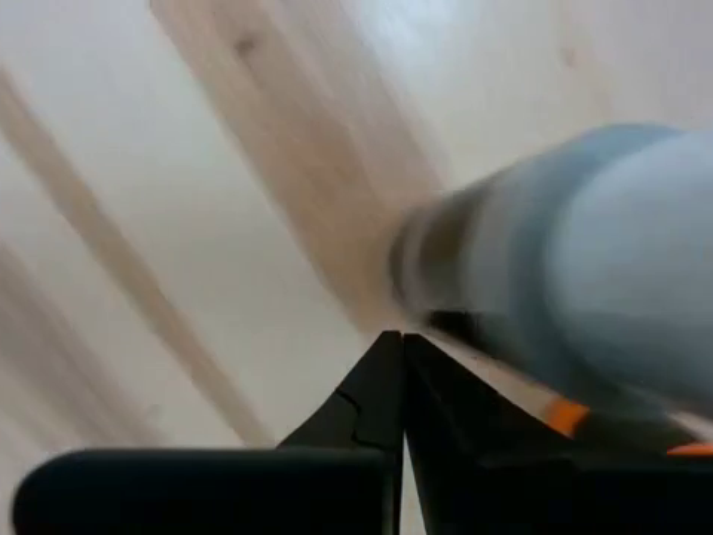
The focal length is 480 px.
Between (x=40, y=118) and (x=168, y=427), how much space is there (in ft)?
0.27

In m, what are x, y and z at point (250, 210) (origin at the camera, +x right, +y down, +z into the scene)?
(-0.026, -0.014, 0.120)

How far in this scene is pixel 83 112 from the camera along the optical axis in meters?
0.11

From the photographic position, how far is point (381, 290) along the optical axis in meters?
0.13

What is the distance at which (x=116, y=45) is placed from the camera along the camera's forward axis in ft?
0.35

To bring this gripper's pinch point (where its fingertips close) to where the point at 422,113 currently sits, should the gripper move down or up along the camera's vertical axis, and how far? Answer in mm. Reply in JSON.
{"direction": "up", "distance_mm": 57}

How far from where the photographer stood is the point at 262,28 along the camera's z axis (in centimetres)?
11.1

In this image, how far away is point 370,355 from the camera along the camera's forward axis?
91 millimetres

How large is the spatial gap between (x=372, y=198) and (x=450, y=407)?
0.07 meters

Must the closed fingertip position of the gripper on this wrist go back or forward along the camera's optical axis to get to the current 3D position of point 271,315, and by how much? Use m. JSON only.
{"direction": "forward", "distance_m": 0.018}

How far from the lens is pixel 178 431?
0.13 m

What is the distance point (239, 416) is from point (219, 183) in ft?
0.21

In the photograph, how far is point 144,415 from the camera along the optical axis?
0.13 metres

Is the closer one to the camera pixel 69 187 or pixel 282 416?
pixel 69 187

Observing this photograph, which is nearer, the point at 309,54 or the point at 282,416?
the point at 309,54

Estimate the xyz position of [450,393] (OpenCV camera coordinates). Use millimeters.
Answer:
(15, 20, 75)

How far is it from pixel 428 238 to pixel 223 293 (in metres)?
0.05

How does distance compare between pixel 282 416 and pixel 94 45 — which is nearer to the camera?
pixel 94 45

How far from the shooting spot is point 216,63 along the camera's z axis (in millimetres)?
111

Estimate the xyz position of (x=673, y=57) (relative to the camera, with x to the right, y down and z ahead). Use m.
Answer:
(0.084, -0.055, 0.126)

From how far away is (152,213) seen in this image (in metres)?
0.12

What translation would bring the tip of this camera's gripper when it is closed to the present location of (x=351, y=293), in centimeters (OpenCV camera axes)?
(-1.2, -1.2, 1.9)

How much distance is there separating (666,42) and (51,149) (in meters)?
0.15

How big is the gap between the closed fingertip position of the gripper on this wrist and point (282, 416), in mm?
46

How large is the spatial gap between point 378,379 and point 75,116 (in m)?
0.09
